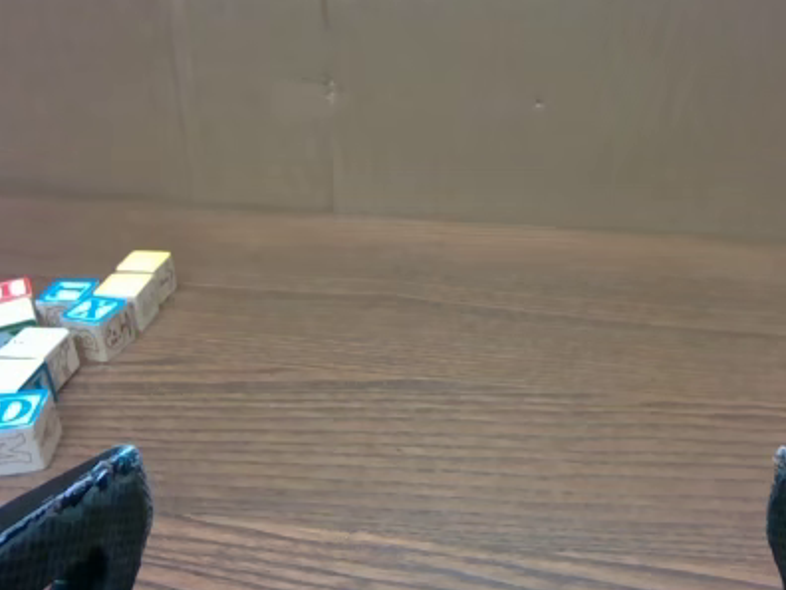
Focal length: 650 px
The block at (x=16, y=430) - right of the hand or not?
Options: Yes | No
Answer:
No
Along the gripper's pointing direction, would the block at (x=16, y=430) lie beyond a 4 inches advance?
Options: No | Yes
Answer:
Yes
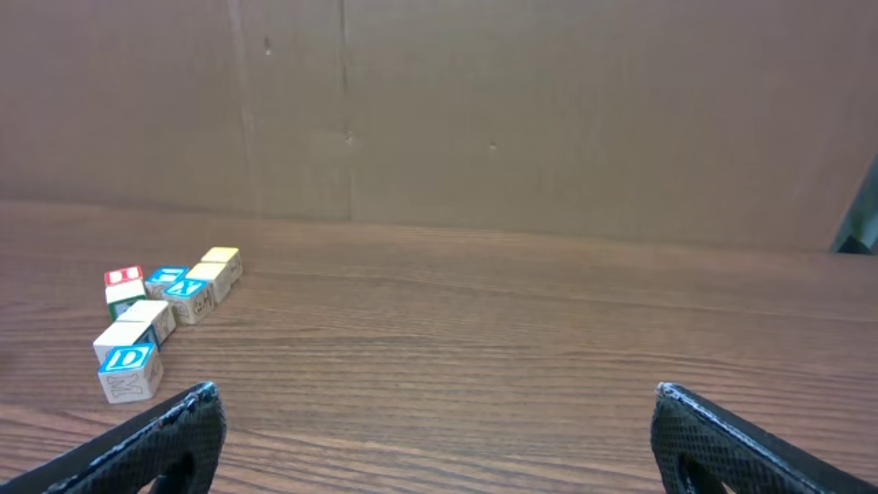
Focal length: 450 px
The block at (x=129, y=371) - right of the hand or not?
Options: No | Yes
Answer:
No
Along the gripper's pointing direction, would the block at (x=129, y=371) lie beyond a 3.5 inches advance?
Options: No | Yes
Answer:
Yes
